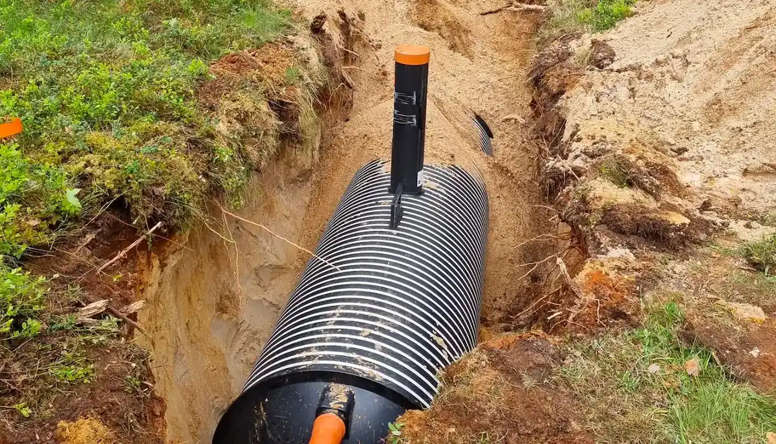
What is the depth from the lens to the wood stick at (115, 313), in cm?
276.2
